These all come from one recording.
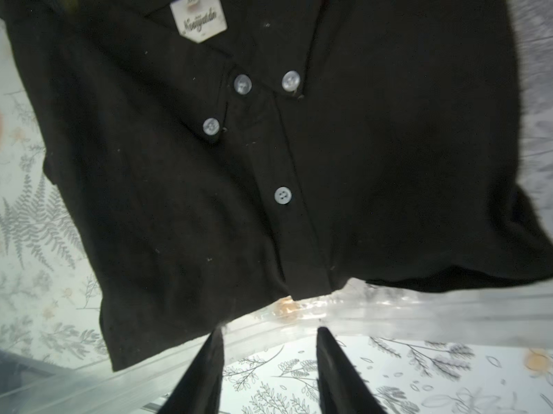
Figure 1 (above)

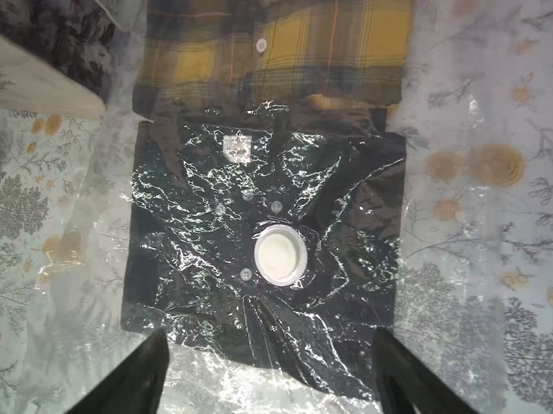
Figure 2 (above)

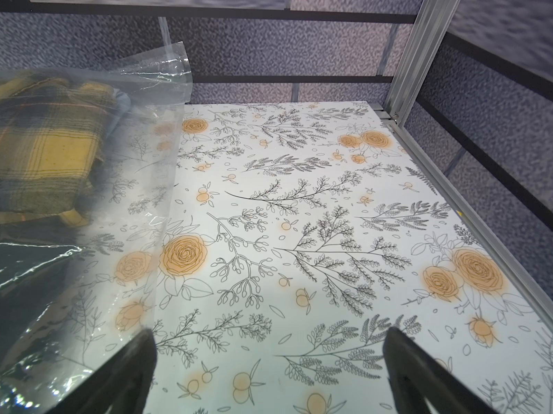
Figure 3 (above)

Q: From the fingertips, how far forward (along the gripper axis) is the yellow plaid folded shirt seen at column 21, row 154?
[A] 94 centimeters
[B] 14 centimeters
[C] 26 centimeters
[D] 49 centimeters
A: B
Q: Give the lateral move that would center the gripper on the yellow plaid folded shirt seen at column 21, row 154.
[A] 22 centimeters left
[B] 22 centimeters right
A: A
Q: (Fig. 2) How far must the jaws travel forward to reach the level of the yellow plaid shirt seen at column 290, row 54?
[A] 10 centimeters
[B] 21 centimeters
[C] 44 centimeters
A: B
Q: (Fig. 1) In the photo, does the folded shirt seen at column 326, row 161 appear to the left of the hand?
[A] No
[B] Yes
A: A
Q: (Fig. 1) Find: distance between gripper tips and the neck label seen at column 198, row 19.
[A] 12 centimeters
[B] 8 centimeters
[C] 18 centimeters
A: C
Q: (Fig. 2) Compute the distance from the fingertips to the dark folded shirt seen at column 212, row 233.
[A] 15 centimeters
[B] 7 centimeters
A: A
